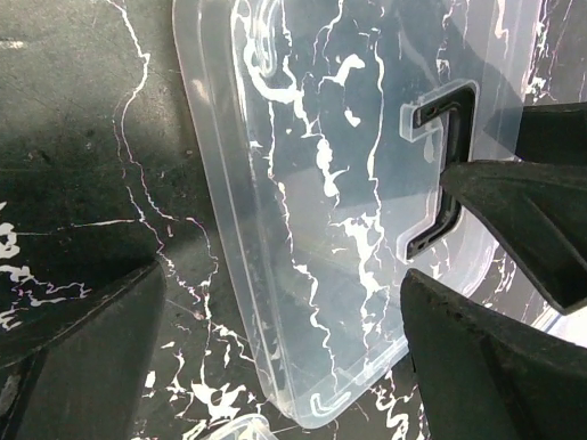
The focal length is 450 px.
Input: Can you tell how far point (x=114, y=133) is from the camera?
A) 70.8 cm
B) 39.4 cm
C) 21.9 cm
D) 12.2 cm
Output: D) 12.2 cm
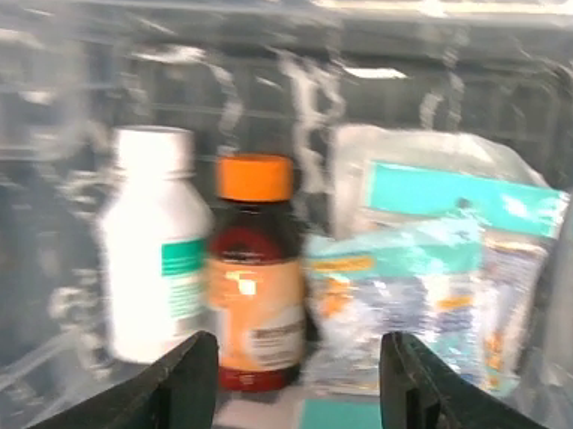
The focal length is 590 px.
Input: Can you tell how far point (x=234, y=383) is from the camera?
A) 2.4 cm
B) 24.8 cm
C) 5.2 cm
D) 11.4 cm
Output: B) 24.8 cm
